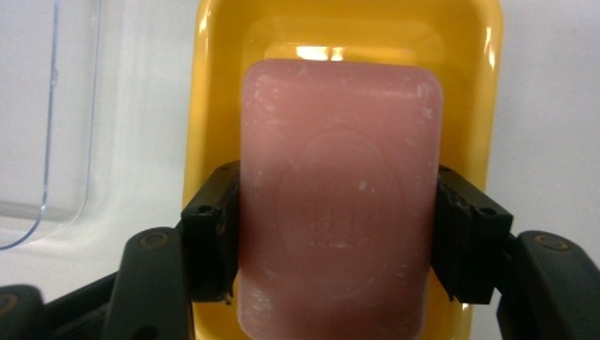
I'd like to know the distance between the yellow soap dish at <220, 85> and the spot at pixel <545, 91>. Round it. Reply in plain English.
Close to 0.12 m.

